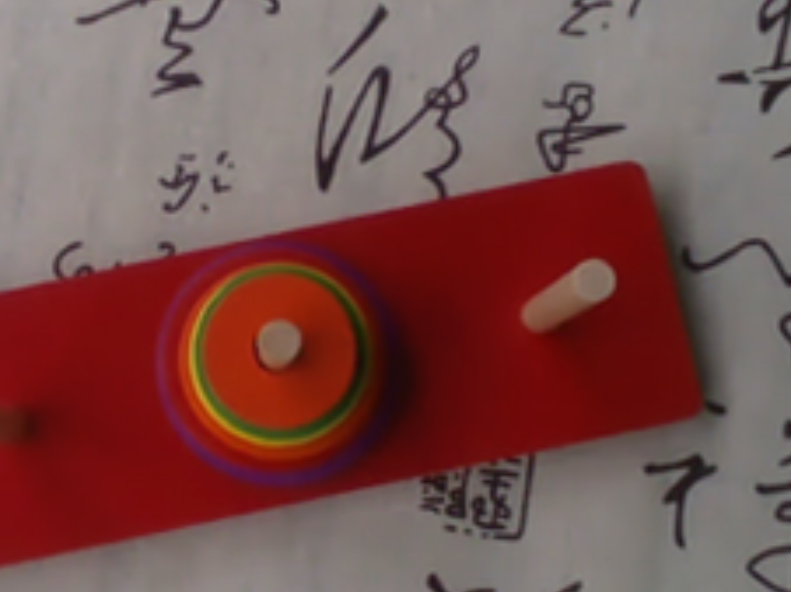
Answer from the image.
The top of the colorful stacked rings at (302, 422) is 55mm above the table.
